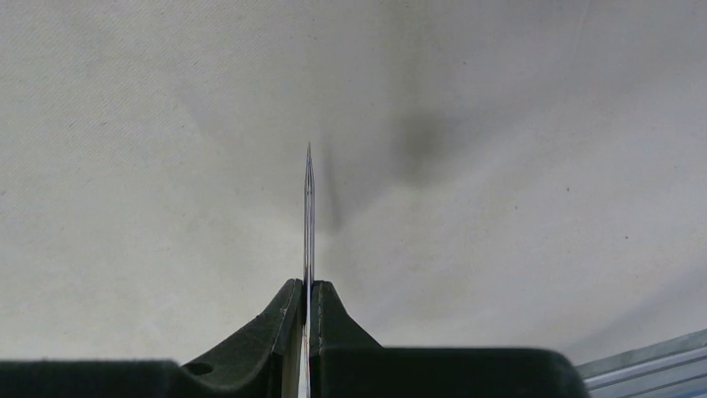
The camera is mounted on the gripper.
<question>Is the tool tip left of the cloth at <99, 199>? (yes/no)</question>
<answer>No.</answer>
<question>how far till the fingertips are even with the cloth at <99, 199>
[cm]</question>
<answer>2.1 cm.</answer>
